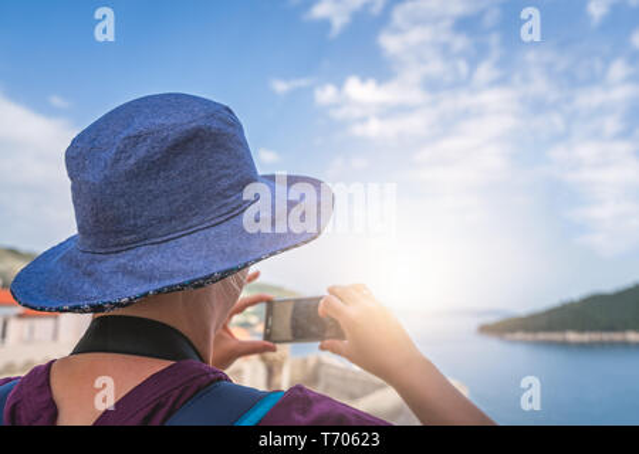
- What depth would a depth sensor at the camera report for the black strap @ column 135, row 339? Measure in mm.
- roughly 493 millimeters
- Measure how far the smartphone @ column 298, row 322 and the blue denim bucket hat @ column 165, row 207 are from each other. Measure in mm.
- roughly 353 millimeters
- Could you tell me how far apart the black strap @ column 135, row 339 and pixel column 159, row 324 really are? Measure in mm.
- roughly 28 millimeters
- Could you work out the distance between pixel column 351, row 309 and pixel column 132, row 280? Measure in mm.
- roughly 223 millimeters
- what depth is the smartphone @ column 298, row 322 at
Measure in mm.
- roughly 813 millimeters
